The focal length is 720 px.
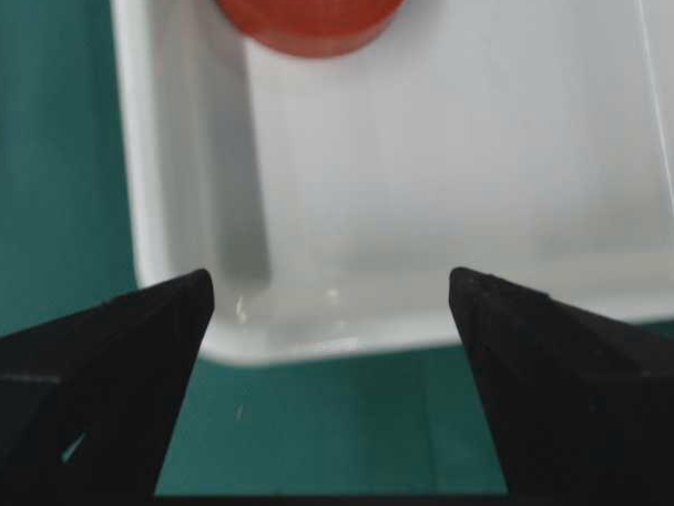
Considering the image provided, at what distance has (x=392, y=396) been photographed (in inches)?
9.76

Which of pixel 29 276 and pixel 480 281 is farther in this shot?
pixel 29 276

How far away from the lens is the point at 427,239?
25.8cm

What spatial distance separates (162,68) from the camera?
0.211m

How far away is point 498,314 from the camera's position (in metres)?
0.123

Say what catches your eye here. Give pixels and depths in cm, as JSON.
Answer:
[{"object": "red roll", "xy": [309, 13], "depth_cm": 23.9}, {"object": "case", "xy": [451, 153], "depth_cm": 26.4}]

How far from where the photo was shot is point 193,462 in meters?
0.231

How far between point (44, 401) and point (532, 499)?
53 mm

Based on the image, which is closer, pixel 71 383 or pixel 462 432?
pixel 71 383

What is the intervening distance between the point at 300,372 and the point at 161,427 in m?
0.110

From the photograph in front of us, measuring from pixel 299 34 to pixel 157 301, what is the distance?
140 millimetres

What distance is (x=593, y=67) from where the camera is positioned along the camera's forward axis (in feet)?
0.921

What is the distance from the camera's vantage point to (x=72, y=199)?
0.234 m

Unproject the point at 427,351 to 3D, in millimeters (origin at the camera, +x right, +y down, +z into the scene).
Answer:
(32, 34, 253)

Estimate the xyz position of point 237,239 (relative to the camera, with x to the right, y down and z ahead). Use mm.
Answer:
(-33, -5, 243)

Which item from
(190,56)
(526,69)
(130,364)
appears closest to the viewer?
(130,364)

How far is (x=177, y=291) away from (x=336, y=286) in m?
0.117

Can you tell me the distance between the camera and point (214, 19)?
0.823 feet
